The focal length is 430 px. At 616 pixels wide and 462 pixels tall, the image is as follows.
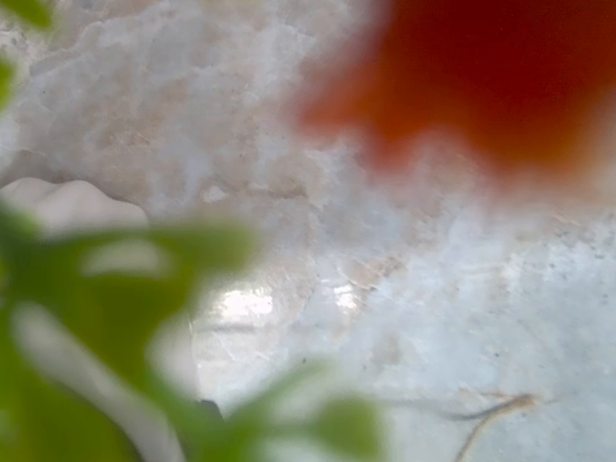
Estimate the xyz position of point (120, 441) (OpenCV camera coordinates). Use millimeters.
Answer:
(-52, 55, 116)

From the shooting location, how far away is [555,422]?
211 mm

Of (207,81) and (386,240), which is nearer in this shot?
(207,81)

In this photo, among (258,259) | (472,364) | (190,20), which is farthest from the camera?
(472,364)

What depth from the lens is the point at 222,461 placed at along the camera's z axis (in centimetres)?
11.2

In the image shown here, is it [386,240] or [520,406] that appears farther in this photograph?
[520,406]

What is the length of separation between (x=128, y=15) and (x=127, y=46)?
0.010m

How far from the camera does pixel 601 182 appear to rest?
0.614 feet

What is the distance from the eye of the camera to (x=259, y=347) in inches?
7.07

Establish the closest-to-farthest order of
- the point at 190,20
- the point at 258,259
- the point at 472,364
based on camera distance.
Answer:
the point at 190,20
the point at 258,259
the point at 472,364

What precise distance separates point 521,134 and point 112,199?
0.485 feet

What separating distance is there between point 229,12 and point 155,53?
1.15 inches

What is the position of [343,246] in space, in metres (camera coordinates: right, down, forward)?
(0.011, 0.005, 0.175)

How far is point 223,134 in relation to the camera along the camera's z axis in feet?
0.503

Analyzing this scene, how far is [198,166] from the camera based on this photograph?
15.4 cm

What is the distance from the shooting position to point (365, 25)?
0.154m

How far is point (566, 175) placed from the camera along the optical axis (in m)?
0.184

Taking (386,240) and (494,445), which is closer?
(386,240)

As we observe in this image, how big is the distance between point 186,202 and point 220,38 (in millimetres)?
57

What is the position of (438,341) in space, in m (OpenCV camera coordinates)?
(0.046, 0.038, 0.193)

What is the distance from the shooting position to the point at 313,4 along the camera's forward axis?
14.8 centimetres

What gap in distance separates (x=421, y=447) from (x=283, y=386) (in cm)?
5.9
